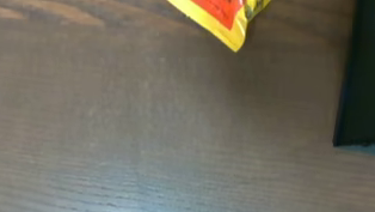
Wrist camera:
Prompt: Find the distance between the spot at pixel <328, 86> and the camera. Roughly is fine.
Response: About 268 mm.

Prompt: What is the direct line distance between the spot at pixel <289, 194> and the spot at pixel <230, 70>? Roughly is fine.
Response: About 95 mm.

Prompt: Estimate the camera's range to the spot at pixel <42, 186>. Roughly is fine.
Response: About 276 mm.

